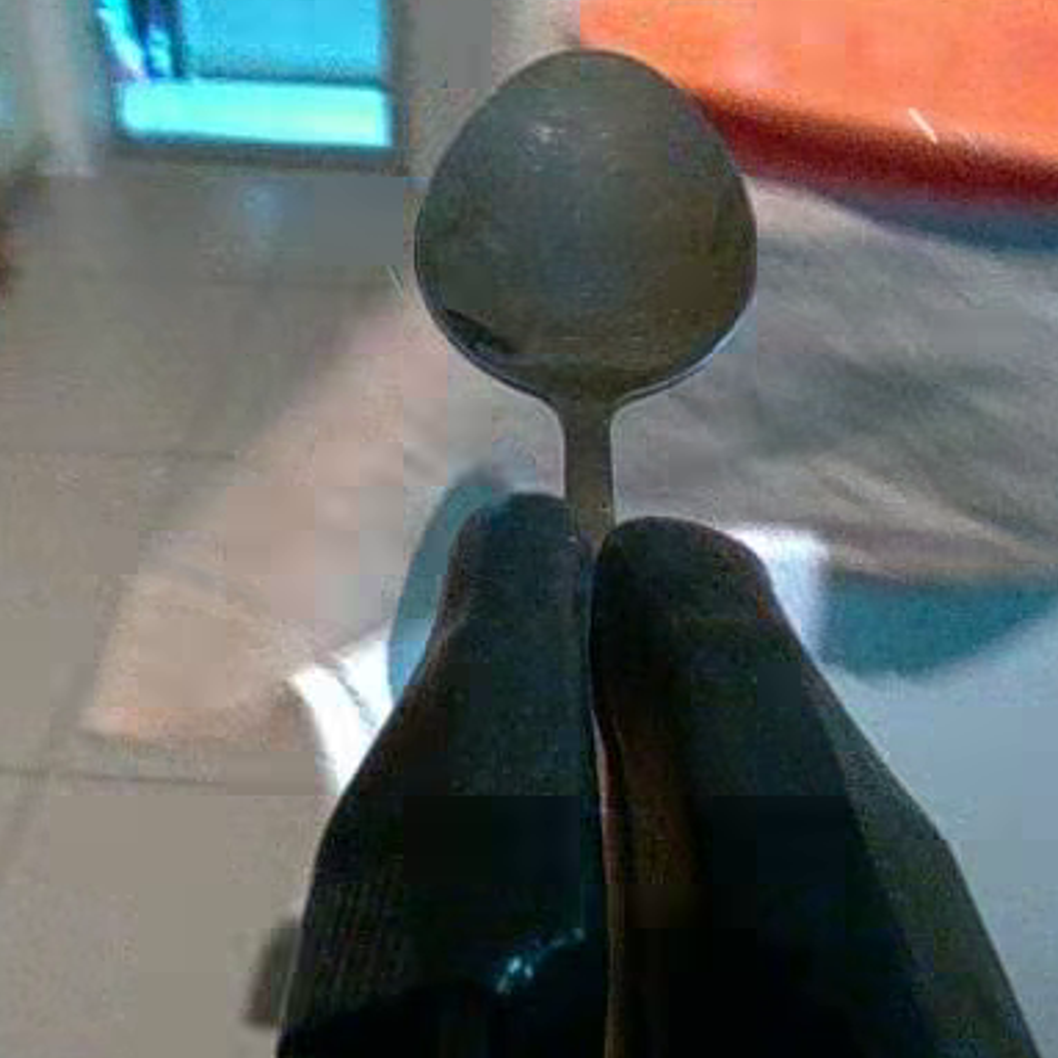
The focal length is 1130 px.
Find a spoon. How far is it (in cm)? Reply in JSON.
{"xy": [587, 225], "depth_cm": 13.5}
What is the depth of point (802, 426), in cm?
27.5
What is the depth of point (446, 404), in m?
0.237
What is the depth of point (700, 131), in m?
0.138
